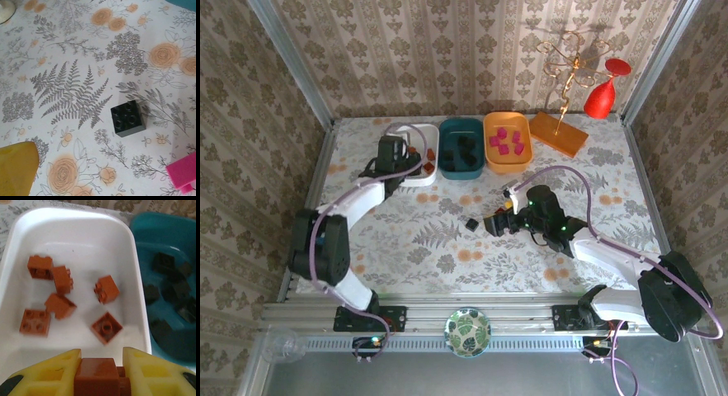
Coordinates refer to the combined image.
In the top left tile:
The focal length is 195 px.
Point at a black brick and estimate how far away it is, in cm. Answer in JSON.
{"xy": [128, 117], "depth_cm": 21.3}
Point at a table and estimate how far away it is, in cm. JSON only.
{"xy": [66, 31], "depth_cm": 35.5}
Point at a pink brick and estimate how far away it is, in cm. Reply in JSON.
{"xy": [188, 170], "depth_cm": 16.2}
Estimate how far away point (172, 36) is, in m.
0.274
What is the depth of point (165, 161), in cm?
19.9
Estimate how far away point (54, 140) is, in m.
0.254
